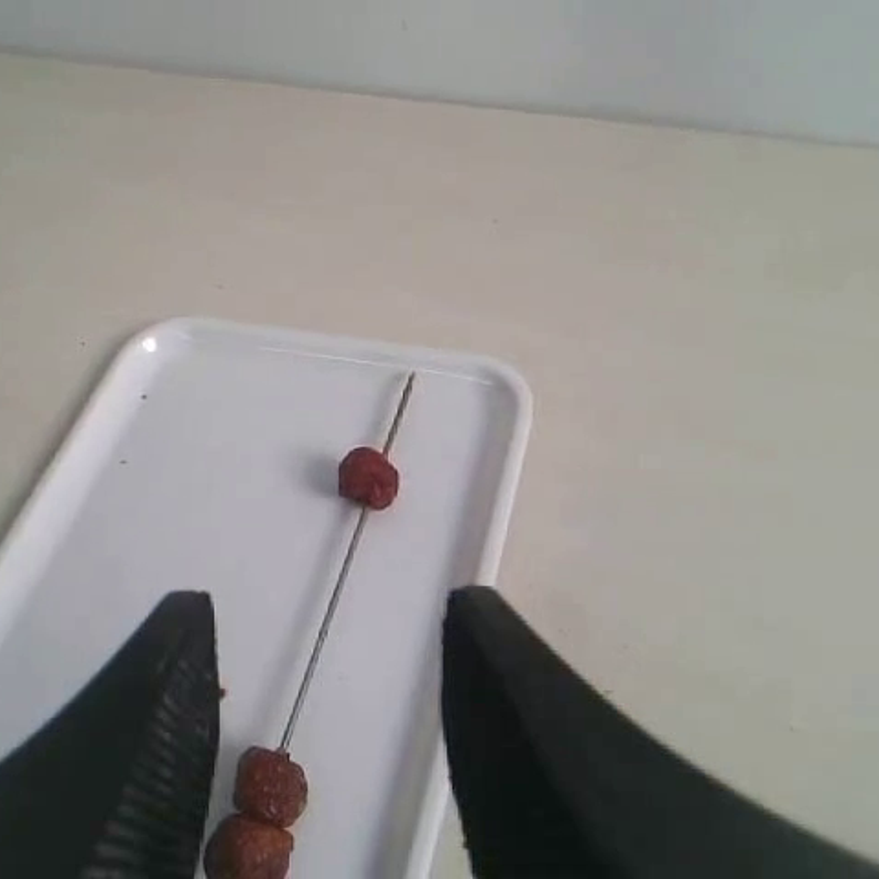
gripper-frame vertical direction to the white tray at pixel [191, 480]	down
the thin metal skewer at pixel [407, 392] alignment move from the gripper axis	right: 3.9 cm, then down: 5.8 cm
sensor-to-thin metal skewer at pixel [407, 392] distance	39.0 cm
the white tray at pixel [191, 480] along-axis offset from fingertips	24.5 cm
